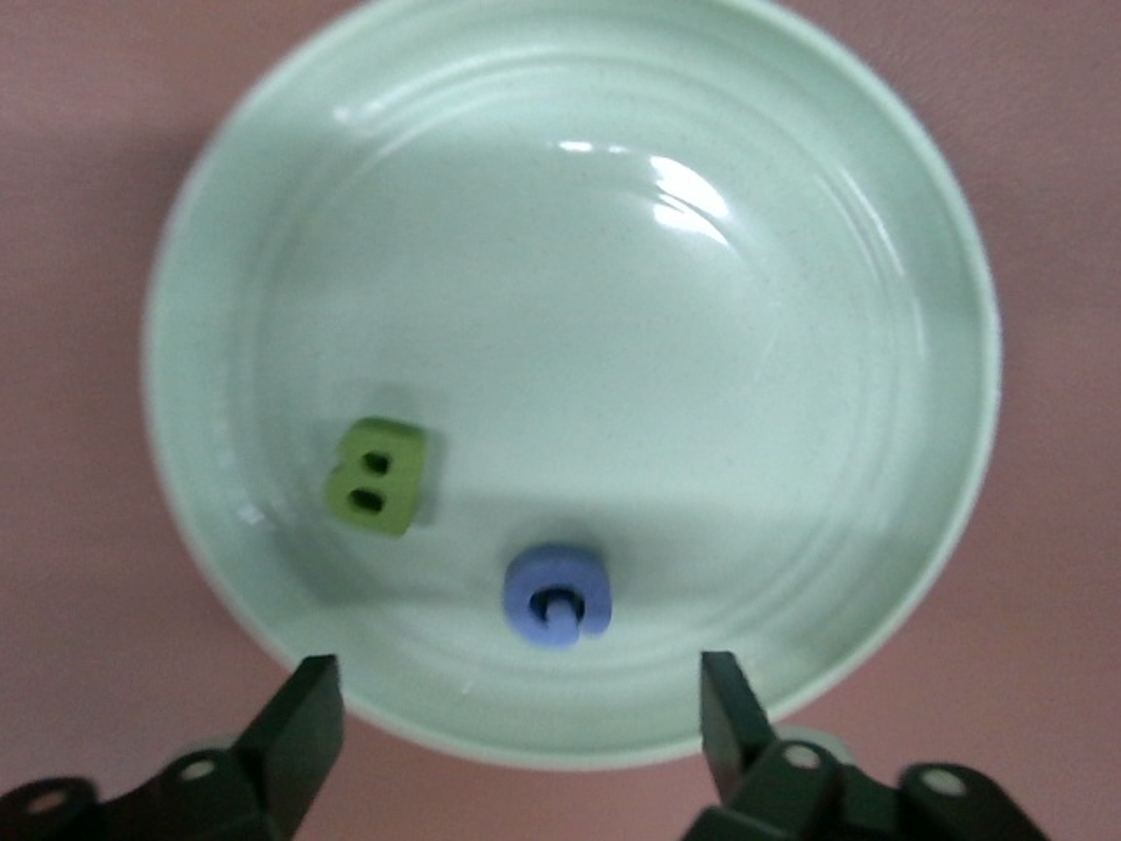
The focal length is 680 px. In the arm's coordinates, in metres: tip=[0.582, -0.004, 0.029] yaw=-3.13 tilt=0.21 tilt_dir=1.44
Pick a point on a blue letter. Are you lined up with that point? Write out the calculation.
Blue letter: at (559, 594)
Where the gripper would land: (528, 596)
Offset right in the picture ≈ 0.009 m
Offset up in the picture ≈ -0.002 m
Picture right, in the arm's axes = (cos(yaw), sin(yaw)) = (cos(-3.13), sin(-3.13)) = (-1.000, -0.012)
Picture up, in the arm's axes = (-sin(yaw), cos(yaw)) = (0.012, -1.000)
Move = offset right * picture right + offset up * picture up = 0.009 * (-1.000, -0.012) + (-0.002) * (0.012, -1.000) = (-0.009, 0.002) m
Goal = tip + move = (0.582, -0.004) + (-0.009, 0.002) = (0.573, -0.002) m
Length of the move = sqrt((-0.009)^2 + 0.002^2) = 0.009 m
Lined up (within 0.02 m)? 0.009 < 0.02, so yes
